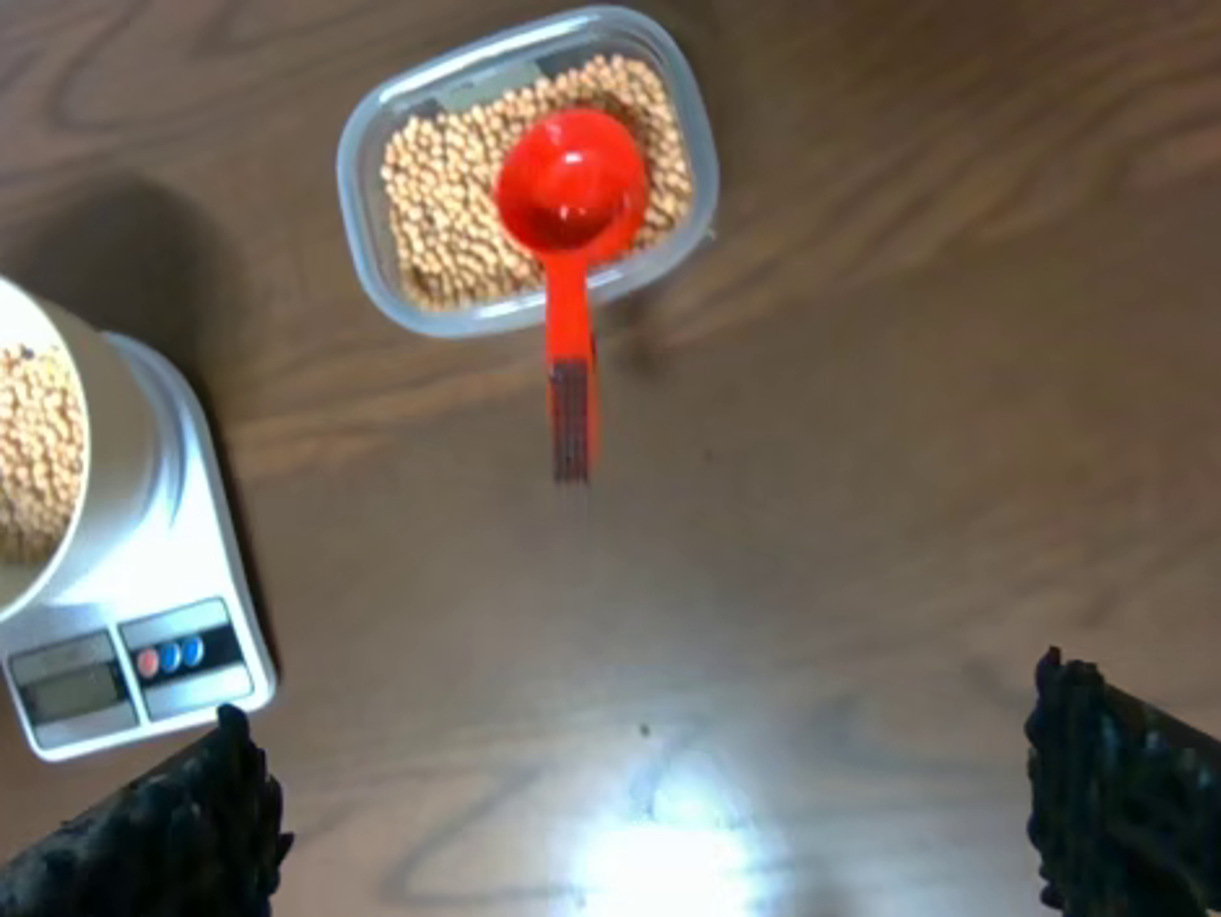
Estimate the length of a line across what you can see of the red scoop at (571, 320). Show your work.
Physical span ≈ 15.5 cm
Edges: (571, 110), (571, 479)
Span in pixels = 479 - 110 = 369 px
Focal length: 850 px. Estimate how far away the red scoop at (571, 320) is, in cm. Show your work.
Distance = focal length * physical span / span in pixels = 850 * 15.5 / 369 = 35.7 cm
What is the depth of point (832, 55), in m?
0.397
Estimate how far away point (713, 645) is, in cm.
40.2
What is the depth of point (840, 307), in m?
0.393
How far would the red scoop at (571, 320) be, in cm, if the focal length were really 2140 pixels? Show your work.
Distance = focal length * physical span / span in pixels = 2140 * 15.5 / 369 = 89.9 cm
